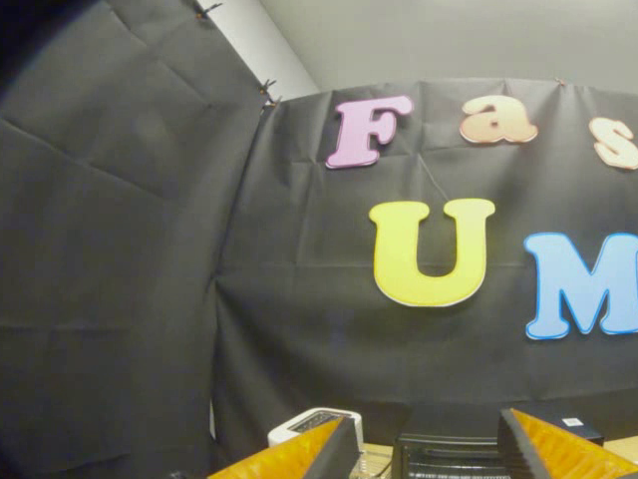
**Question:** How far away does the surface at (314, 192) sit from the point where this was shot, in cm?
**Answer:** 107.4 cm

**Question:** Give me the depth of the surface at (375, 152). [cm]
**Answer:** 106.8 cm

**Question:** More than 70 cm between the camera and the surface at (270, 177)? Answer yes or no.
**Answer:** yes

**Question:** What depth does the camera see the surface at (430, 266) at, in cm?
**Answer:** 81.9 cm

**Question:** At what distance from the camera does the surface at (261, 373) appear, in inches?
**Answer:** 35.2 in

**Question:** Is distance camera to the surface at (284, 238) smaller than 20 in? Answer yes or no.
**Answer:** no

